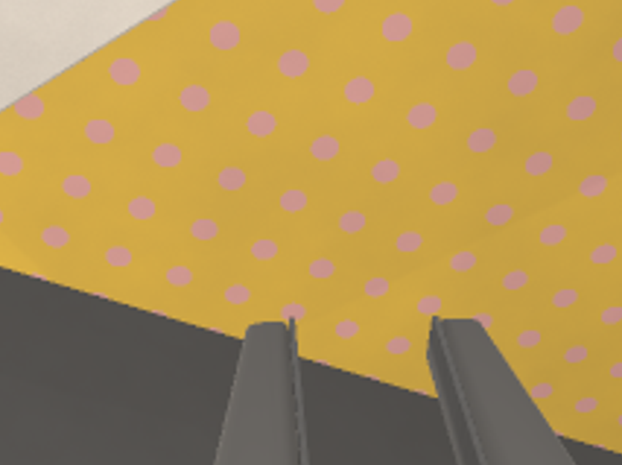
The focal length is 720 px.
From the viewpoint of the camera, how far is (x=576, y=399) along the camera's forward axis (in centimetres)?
39.9

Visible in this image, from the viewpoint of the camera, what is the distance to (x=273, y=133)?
27.9cm

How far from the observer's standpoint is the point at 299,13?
0.819 ft

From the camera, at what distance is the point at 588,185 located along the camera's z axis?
0.314m

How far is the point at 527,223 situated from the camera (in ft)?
1.059

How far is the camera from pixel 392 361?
1.206 ft

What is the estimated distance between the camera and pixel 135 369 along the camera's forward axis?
2.188ft
